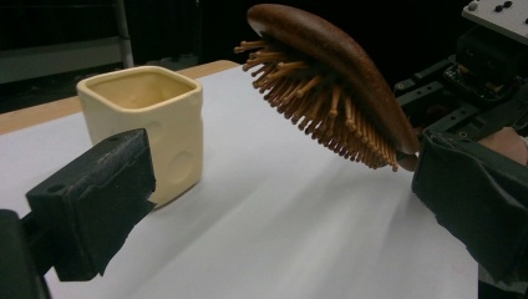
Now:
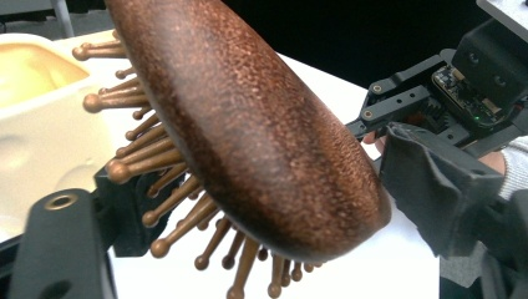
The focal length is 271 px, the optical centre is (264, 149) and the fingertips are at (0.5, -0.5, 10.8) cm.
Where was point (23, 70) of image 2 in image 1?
[146, 90]
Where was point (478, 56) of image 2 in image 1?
[472, 50]
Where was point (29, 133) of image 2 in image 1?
[163, 121]
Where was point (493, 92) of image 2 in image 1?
[491, 75]
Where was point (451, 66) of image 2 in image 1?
[457, 64]
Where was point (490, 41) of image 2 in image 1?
[478, 39]
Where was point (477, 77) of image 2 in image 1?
[475, 66]
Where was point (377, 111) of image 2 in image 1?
[403, 100]
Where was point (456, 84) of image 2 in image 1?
[463, 75]
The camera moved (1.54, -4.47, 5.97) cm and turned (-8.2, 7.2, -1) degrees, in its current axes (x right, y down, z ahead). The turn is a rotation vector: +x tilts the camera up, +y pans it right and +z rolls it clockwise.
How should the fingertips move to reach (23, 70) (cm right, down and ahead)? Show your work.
In image 1: (146, 90)
Lens distortion: small
Corrected for the turn = (146, 90) rotated by (8.2, -7.2, 1) degrees = (98, 39)
Disparity in x = 98 - 23 = 75 px
Pixels from centre = 98 - 264 = -166 px
Depth = (focal length · move right - pixels from centre · move ahead) / disparity = (271 · 1.54 - (-166) · 5.97) / 75 = (417.34 - (-991.02)) / 75 = 1408.36 / 75 = 18.8 cm
Right of the camera ≈ -16.9 cm
Down from the camera ≈ -5.6 cm
From the fingertips = (right, down, depth) - fingertips = (-16.9, -5.6, 18.8) - (0.5, -0.5, 10.8) = (-17.4, -5.1, 8.0) cm
Between the fingers? no
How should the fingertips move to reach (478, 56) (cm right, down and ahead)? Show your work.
In image 1: (472, 50)
Lens distortion: small
Corrected for the turn = (472, 50) rotated by (8.2, -7.2, 1) degrees = (435, 17)
Disparity in x = 435 - 478 = -43 px
Pixels from centre = 435 - 264 = 171 px
Depth = (focal length · move right - pixels from centre · move ahead) / disparity = (271 · 1.54 - 171 · 5.97) / (-43) = (417.34 - 1020.87) / (-43) = -603.53 / (-43) = 14.0 cm
Right of the camera ≈ 11.2 cm
Down from the camera ≈ -4.9 cm
From the fingertips = (right, down, depth) - fingertips = (11.2, -4.9, 14.0) - (0.5, -0.5, 10.8) = (10.7, -4.4, 3.2) cm
Between the fingers? no
